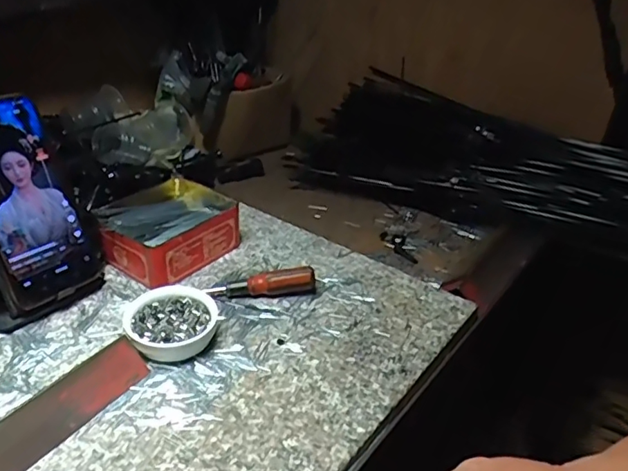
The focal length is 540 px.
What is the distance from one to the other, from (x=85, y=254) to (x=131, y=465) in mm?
210

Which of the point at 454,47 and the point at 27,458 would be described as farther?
the point at 454,47

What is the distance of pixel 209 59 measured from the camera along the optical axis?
760mm

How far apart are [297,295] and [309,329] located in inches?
1.80

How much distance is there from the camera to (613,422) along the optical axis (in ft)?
3.605

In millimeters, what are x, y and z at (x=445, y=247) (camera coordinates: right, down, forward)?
(154, 15, 643)

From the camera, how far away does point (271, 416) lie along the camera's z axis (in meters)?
0.377

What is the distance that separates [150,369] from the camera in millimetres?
406

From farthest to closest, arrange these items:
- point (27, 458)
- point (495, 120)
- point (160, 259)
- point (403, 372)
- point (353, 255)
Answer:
point (495, 120) > point (353, 255) > point (160, 259) > point (403, 372) > point (27, 458)

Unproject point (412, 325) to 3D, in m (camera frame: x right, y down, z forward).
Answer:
(0.086, 0.079, 0.473)

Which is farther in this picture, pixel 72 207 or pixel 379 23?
pixel 379 23

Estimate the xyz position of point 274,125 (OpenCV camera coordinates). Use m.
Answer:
(-0.063, -0.174, 0.859)

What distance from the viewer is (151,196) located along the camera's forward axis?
0.609 meters

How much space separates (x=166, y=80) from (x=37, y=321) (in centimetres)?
44.6

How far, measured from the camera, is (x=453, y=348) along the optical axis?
18.06 inches

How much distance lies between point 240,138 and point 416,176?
0.893 ft

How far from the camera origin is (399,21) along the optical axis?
2.552 ft

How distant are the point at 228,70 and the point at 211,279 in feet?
1.218

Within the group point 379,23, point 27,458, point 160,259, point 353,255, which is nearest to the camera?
point 27,458

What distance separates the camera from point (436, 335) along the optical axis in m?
0.466

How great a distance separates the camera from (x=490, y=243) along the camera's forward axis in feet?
2.093

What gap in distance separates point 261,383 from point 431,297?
0.628ft

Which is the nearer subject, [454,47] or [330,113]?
[454,47]
